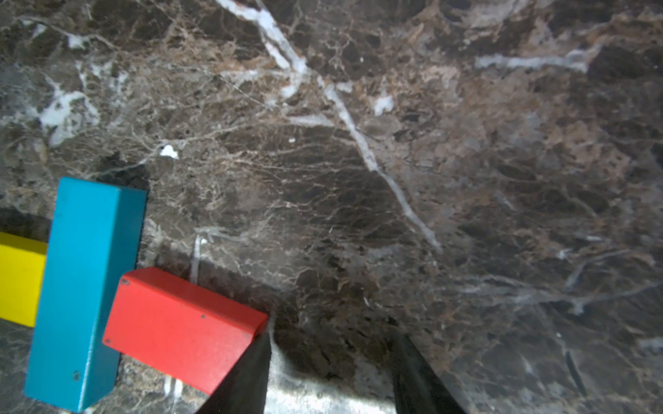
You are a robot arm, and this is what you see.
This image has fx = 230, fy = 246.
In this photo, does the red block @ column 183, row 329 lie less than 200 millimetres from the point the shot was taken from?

yes

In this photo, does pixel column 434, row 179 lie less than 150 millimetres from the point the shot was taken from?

yes

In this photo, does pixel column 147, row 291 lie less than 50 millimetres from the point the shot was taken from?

no

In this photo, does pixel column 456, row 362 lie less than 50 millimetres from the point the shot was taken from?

no

